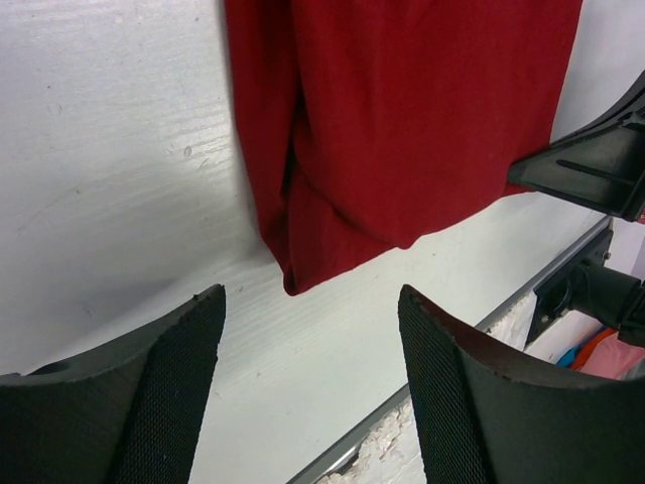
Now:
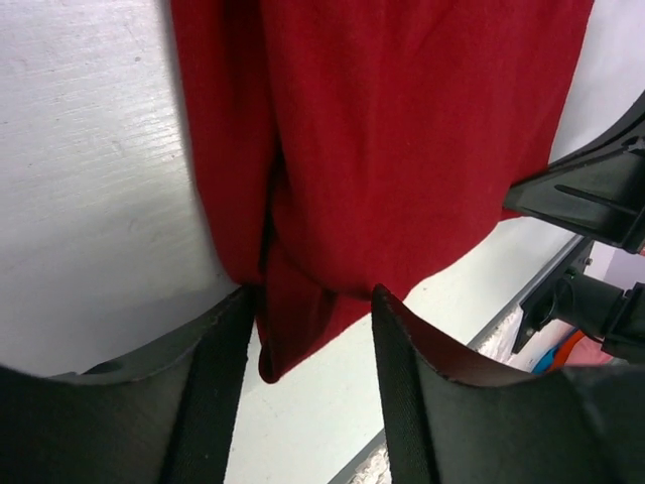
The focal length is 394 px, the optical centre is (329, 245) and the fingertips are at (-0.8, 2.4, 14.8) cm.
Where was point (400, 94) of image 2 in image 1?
[402, 60]
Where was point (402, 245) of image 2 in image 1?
[407, 195]
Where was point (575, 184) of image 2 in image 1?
[576, 158]
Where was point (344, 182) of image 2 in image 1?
[352, 129]
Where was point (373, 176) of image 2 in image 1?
[379, 128]
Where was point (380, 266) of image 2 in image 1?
[387, 212]
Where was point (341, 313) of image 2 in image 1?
[353, 248]
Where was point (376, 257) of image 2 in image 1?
[384, 202]
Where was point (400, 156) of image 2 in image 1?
[404, 114]
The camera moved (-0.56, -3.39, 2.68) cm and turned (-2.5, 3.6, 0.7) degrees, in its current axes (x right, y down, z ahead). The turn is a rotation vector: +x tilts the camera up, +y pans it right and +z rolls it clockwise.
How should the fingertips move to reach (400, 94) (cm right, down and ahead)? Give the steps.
Match in image 1: (402, 60)
Lens distortion: small
Corrected for the turn = (402, 60) rotated by (2.5, -3.6, -0.7) degrees = (376, 40)
Disparity in y = 40 - 94 = -54 px
Pixels from centre = 40 - 245 = -205 px
Depth = (focal length × move down - pixels from centre × move ahead) / disparity = (394 × (-3.39) - (-205) × 2.68) / (-54) = (-1335.66 - (-549.4)) / (-54) = -786.26 / (-54) = 14.6 cm
Right of the camera = (x - centre x) × depth / focal length = (400 - 329) × 14.6 / 394 = 2.6 cm
Down from the camera = (y - centre y) × depth / focal length = (94 - 245) × 14.6 / 394 = -5.6 cm
From the fingertips = (right, down, depth) - fingertips = (2.6, -5.6, 14.6) - (-0.8, 2.4, 14.8) = (3.4, -8.0, -0.2) cm
Between the fingers? no
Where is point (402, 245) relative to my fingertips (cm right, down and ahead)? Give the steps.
Match in image 1: (407, 195)
Lens distortion: small
Corrected for the turn = (407, 195) rotated by (2.5, -3.6, -0.7) degrees = (381, 177)
Disparity in y = 177 - 245 = -68 px
Pixels from centre = 177 - 245 = -68 px
Depth = (focal length × move down - pixels from centre × move ahead) / disparity = (394 × (-3.39) - (-68) × 2.68) / (-68) = (-1335.66 - (-182.24)) / (-68) = -1153.42 / (-68) = 17.0 cm
Right of the camera = (x - centre x) × depth / focal length = (402 - 329) × 17.0 / 394 = 3.1 cm
Down from the camera = (y - centre y) × depth / focal length = (245 - 245) × 17.0 / 394 = 0.0 cm
From the fingertips = (right, down, depth) - fingertips = (3.1, 0.0, 17.0) - (-0.8, 2.4, 14.8) = (3.9, -2.4, 2.2) cm
Between the fingers? no
